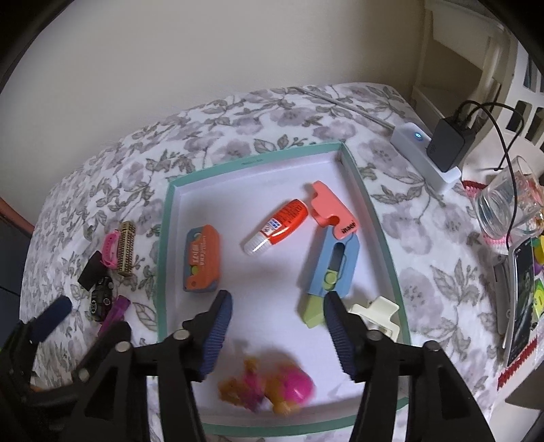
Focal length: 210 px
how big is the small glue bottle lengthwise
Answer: 3.0 in
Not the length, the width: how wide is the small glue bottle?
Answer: 0.9 in
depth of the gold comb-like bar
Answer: 9.3 in
